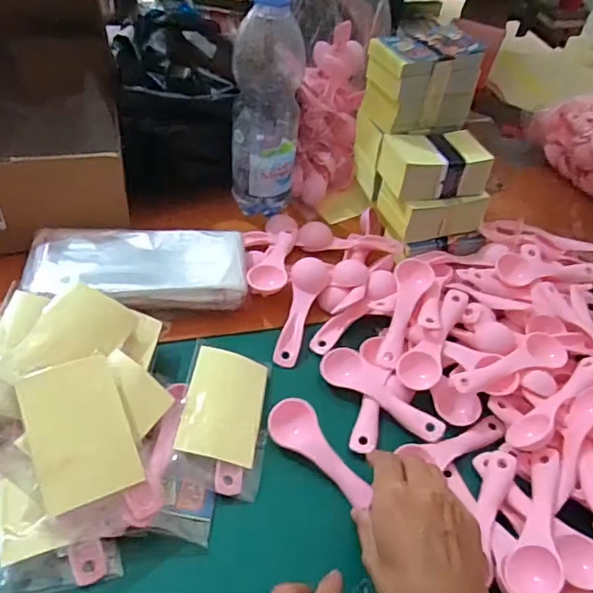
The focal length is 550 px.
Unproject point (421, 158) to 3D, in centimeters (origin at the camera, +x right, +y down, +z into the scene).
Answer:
(11.7, -12.9, 51.0)

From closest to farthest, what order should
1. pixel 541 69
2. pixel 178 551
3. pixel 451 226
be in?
1. pixel 178 551
2. pixel 451 226
3. pixel 541 69

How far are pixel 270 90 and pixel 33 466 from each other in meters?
0.366

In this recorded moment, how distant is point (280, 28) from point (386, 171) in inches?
6.70

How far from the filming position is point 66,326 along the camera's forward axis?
1.321 feet

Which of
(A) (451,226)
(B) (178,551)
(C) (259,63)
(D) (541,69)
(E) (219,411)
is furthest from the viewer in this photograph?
(D) (541,69)

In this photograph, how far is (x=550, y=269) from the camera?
0.539m

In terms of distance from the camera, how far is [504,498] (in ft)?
1.319

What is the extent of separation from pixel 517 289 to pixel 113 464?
15.12 inches

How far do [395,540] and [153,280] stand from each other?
27.8cm

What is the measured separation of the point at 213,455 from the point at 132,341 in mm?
109

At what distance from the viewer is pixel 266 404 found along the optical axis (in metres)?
0.441

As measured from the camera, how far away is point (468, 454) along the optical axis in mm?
437

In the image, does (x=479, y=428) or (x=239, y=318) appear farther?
(x=239, y=318)

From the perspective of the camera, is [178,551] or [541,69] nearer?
[178,551]

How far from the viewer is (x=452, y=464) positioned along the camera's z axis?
0.424 meters

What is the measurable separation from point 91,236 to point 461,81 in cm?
38.4

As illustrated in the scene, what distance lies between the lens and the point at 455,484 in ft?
1.360

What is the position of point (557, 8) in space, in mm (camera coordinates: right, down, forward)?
(438, -483, 915)

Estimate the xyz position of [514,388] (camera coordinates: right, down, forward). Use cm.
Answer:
(18.0, 7.6, 45.1)

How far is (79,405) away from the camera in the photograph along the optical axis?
1.185ft

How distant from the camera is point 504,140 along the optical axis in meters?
0.800

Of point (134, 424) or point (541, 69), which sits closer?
point (134, 424)
